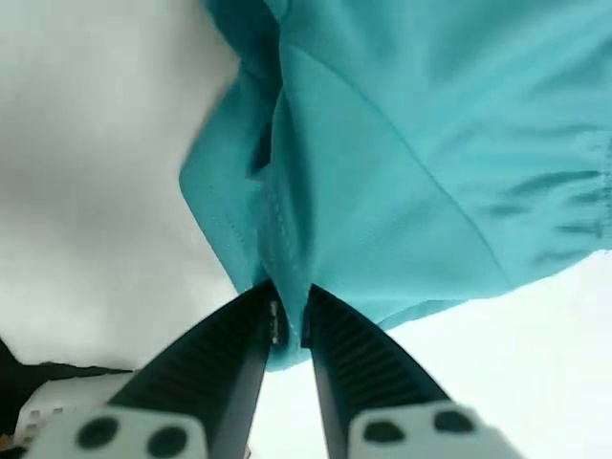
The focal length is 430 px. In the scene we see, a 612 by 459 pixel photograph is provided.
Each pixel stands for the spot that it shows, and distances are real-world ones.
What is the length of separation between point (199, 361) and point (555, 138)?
0.158 metres

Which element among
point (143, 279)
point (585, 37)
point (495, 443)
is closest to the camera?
point (495, 443)

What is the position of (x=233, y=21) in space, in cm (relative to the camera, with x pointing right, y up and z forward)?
(-3.0, 7.6, 15.7)

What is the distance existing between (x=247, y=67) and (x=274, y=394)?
6.12 inches

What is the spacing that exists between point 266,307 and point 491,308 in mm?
129

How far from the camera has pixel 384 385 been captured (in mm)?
90

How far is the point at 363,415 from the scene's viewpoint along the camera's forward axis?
7.8 centimetres

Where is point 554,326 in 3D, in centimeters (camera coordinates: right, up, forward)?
(11.5, -4.7, 20.9)

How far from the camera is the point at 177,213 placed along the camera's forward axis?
0.600 ft

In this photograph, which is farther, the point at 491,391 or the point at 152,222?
the point at 491,391

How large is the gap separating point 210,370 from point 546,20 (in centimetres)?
15.8

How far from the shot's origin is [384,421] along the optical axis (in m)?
0.076

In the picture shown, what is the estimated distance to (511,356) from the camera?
214 mm

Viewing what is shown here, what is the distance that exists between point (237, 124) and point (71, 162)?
0.069 metres

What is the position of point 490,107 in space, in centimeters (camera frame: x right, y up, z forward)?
(6.6, 4.6, 16.4)

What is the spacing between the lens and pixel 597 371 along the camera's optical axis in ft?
0.719

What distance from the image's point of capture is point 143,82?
0.538 feet

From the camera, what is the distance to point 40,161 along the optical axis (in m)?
0.173

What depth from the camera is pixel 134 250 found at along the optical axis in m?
0.188

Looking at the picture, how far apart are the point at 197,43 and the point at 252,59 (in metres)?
0.021

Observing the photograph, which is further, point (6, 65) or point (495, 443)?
point (6, 65)

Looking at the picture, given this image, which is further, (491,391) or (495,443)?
(491,391)

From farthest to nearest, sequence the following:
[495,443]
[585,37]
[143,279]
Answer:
[143,279] → [585,37] → [495,443]
